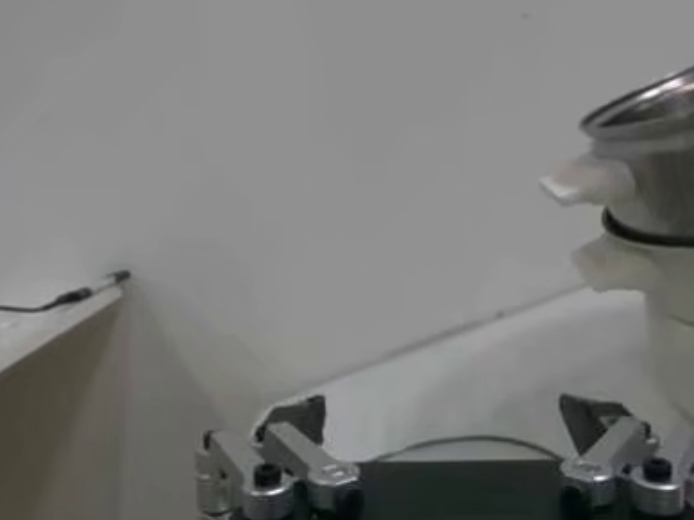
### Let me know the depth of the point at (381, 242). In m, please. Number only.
0.708

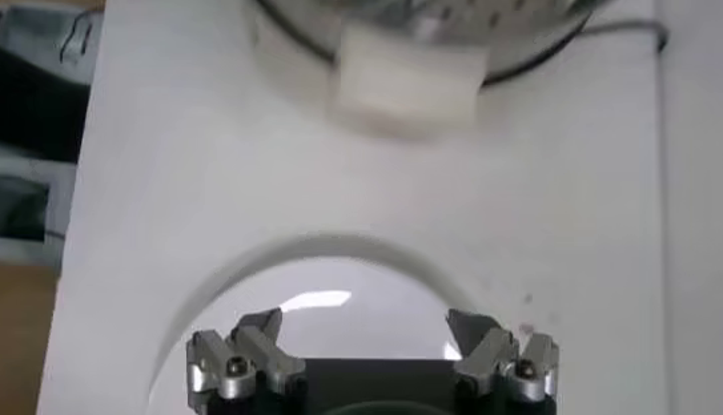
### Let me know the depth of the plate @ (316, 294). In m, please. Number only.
0.397

